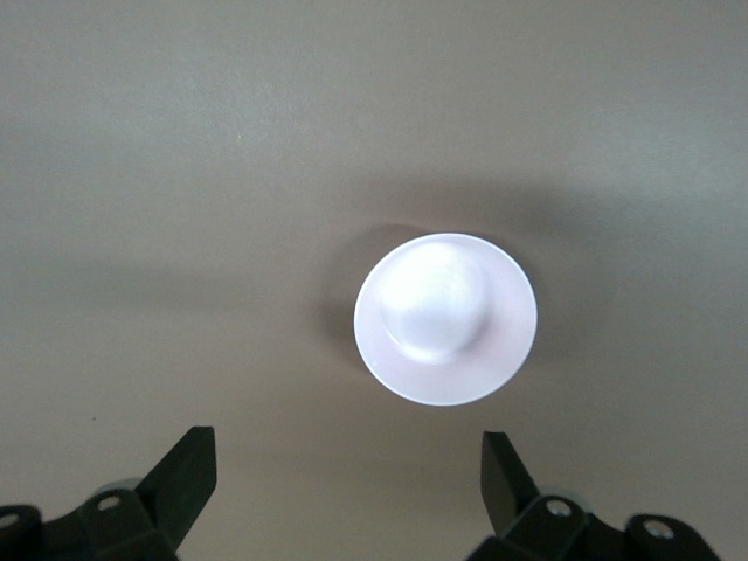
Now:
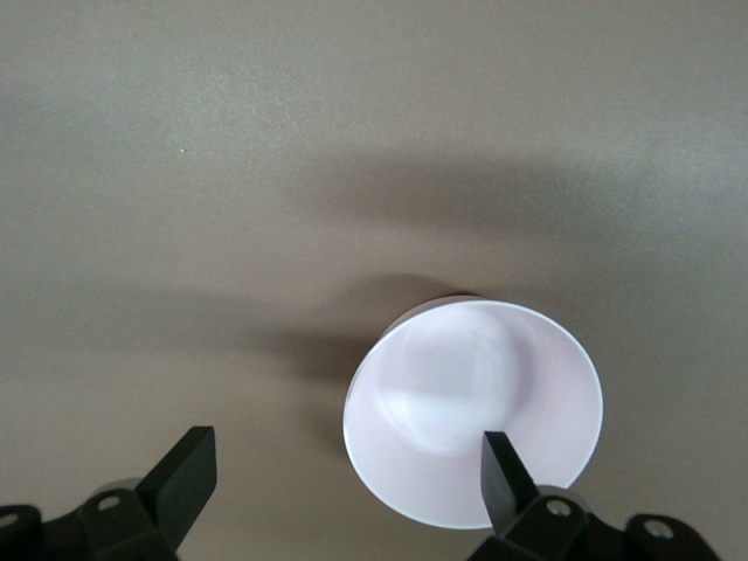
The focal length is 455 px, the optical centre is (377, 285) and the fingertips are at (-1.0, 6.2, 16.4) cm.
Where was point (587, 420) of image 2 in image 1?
[528, 325]
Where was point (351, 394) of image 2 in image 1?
[357, 314]
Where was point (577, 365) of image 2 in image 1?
[521, 289]
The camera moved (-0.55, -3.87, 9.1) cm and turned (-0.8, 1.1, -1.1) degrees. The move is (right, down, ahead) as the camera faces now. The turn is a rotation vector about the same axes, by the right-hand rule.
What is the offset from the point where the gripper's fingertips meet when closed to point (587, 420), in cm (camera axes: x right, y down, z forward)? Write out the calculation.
Match in image 1: (528, 325)
Lens distortion: small
With the camera's turn undone = (528, 325) rotated by (0.8, -1.1, 1.1) degrees = (517, 321)
Shift in y = 321 - 420 = -99 px
Pixels from centre = 321 - 285 = 36 px
Depth = (focal length * move down - pixels from centre * move ahead) / shift = (455 * (-3.87) - 36 * 9.1) / (-99) = (-1760.85 - 327.6) / (-99) = -2088.45 / (-99) = 21.1 cm
Right of the camera = (x - centre x) * depth / focal length = (587 - 377) * 21.1 / 455 = 9.7 cm
Down from the camera = (y - centre y) * depth / focal length = (420 - 285) * 21.1 / 455 = 6.3 cm
From the fingertips = (right, down, depth) - fingertips = (9.7, 6.3, 21.1) - (-1.0, 6.2, 16.4) = (10.7, 0.1, 4.7) cm
Between the fingers? no
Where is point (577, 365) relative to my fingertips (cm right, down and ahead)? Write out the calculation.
Match in image 1: (521, 289)
Lens distortion: small
With the camera's turn undone = (521, 289) rotated by (0.8, -1.1, 1.1) degrees = (511, 285)
Shift in y = 285 - 365 = -80 px
Pixels from centre = 285 - 285 = 0 px
Depth = (focal length * move down - pixels from centre * move ahead) / shift = (455 * (-3.87) - 0 * 9.1) / (-80) = (-1760.85 - 0) / (-80) = -1760.85 / (-80) = 22.0 cm
Right of the camera = (x - centre x) * depth / focal length = (577 - 377) * 22.0 / 455 = 9.7 cm
Down from the camera = (y - centre y) * depth / focal length = (365 - 285) * 22.0 / 455 = 3.9 cm
From the fingertips = (right, down, depth) - fingertips = (9.7, 3.9, 22.0) - (-1.0, 6.2, 16.4) = (10.7, -2.3, 5.6) cm
Between the fingers? no
